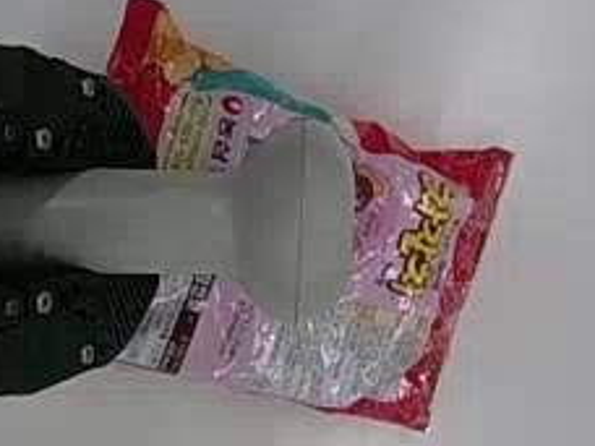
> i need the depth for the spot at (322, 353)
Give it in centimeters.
Its depth is about 29.6 centimeters.
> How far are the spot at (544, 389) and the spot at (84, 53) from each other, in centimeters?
My estimate is 38.8 centimeters.
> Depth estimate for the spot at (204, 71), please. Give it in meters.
Roughly 0.270 meters from the viewpoint.
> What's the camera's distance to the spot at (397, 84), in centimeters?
Close to 35.6 centimeters.
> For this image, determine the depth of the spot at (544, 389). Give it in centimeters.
It's about 42.2 centimeters away.
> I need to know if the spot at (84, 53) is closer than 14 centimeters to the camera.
No.
